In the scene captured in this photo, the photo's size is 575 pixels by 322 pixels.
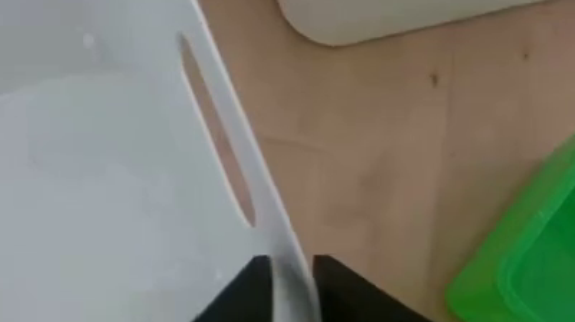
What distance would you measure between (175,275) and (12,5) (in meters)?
0.107

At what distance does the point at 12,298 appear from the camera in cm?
14.3

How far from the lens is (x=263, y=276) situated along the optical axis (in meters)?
0.089

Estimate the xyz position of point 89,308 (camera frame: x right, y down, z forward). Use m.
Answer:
(-0.067, 0.050, 0.148)

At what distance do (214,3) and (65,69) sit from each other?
0.070 m

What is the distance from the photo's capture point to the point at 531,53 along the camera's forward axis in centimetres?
23.2

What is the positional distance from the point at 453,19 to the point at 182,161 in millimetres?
142

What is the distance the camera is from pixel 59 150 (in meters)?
0.164

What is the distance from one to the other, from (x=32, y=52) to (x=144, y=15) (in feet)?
0.154

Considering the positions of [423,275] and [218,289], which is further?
[423,275]

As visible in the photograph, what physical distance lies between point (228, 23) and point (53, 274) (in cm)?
12.4

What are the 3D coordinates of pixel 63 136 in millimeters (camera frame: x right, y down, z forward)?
(-83, -9, 166)

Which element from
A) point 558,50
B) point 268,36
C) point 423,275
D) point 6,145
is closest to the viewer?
point 6,145

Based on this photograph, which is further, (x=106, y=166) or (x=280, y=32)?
(x=280, y=32)

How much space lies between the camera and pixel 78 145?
0.545 feet

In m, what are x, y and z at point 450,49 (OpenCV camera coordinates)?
(0.074, -0.051, 0.223)

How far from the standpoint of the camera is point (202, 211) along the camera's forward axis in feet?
0.552

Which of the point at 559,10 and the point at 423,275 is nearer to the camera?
the point at 423,275

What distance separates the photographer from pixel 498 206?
0.199 metres

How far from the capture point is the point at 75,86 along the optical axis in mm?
174

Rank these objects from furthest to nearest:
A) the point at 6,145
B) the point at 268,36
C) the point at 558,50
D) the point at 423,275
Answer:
1. the point at 558,50
2. the point at 268,36
3. the point at 423,275
4. the point at 6,145

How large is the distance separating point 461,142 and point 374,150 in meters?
0.040

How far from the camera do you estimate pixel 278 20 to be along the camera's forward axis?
0.209 metres
